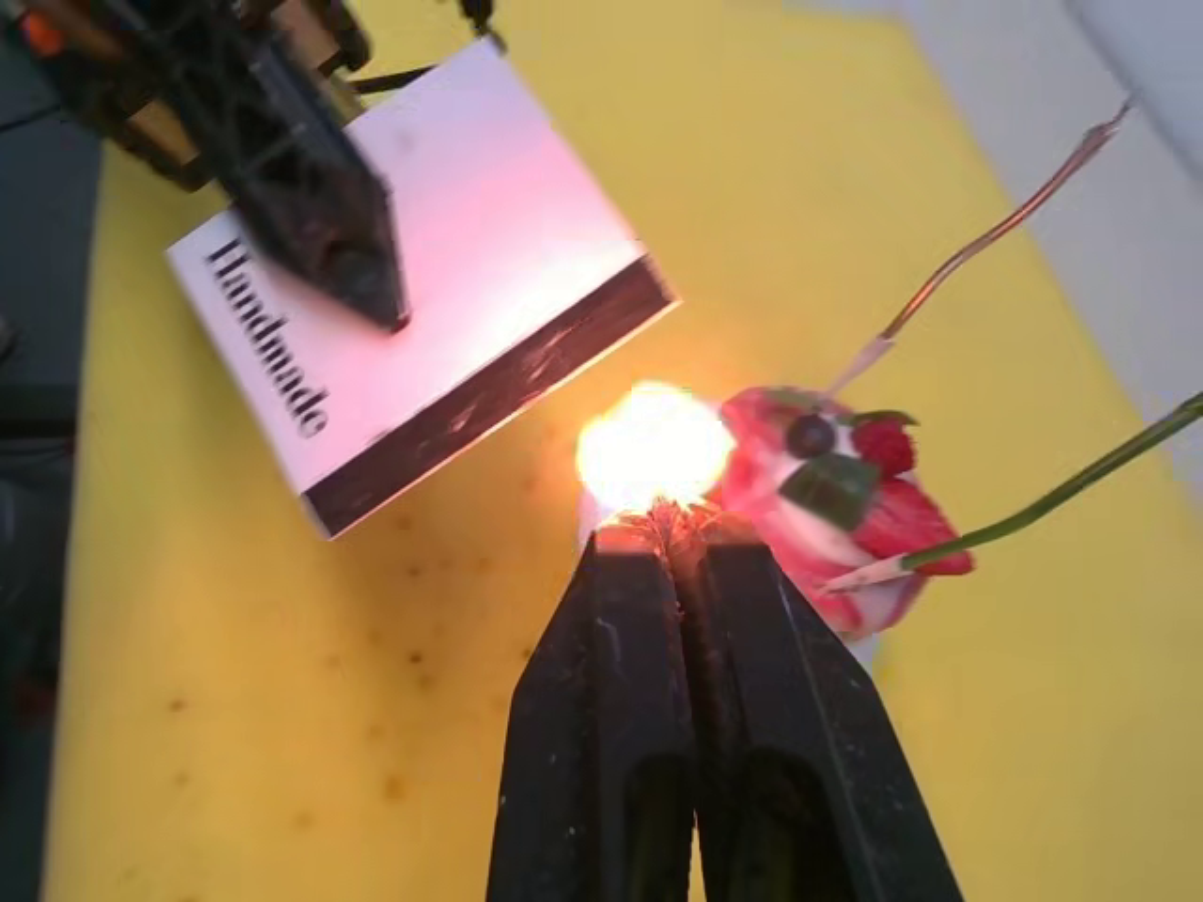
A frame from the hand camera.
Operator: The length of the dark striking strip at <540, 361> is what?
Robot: roughly 8 centimetres
